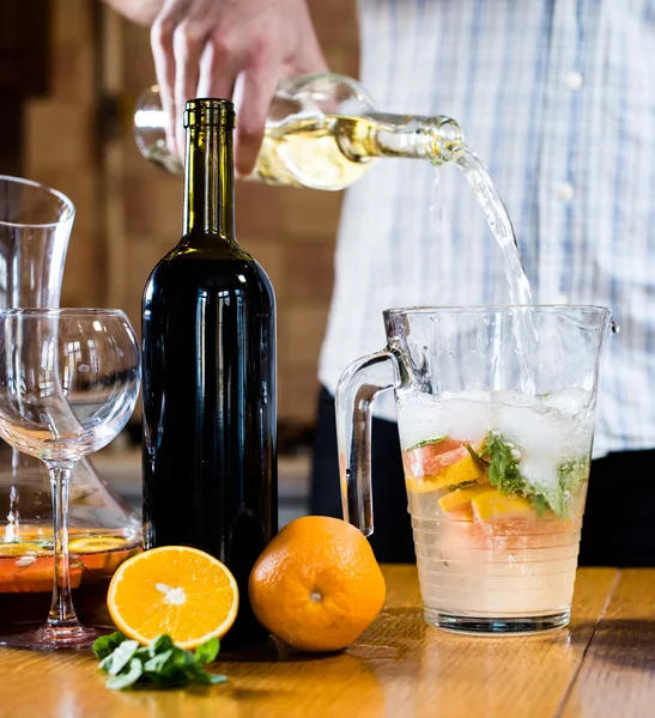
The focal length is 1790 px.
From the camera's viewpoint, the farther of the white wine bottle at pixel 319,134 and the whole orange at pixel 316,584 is the white wine bottle.
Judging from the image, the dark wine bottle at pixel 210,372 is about 28.9 centimeters long.
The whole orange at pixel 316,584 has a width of 7.0 centimeters.
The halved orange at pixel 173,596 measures 6.7 centimeters across.
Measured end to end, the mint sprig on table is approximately 6.5 centimeters.
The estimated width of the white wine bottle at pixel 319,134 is 7.8 centimeters.
